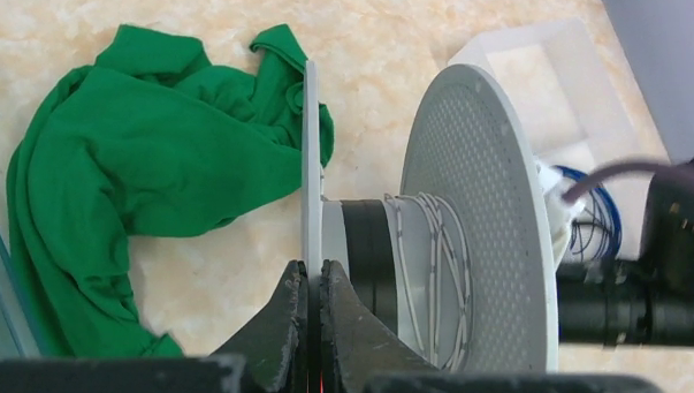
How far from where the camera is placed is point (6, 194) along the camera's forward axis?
35.5 cm

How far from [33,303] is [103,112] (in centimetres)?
14.7

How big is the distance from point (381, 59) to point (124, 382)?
0.547 metres

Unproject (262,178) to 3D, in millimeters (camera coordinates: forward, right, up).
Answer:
(421, -72, 16)

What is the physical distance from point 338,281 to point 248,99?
34.7 centimetres

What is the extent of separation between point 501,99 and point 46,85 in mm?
389

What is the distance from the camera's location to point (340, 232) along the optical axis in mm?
195

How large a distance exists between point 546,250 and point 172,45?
38.2 cm

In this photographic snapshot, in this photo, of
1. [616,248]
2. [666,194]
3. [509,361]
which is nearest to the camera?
[509,361]

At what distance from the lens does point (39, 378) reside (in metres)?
0.032

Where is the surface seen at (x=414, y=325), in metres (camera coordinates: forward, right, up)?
(0.184, 0.025, -0.047)

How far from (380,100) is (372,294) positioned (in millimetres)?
376

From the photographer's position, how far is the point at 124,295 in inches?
14.04

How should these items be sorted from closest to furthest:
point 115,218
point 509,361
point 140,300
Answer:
point 509,361 → point 115,218 → point 140,300

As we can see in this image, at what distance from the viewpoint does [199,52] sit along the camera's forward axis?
44.4 cm

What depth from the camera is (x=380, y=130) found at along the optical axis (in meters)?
0.525

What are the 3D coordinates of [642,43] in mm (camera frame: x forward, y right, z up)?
(779, 446, 231)

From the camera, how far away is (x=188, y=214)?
1.271 ft

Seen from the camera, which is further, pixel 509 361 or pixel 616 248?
pixel 616 248

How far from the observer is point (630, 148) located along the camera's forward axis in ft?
2.024

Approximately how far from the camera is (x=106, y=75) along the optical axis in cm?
36.7

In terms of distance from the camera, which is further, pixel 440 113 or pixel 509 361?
pixel 440 113

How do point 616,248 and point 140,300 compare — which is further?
point 616,248
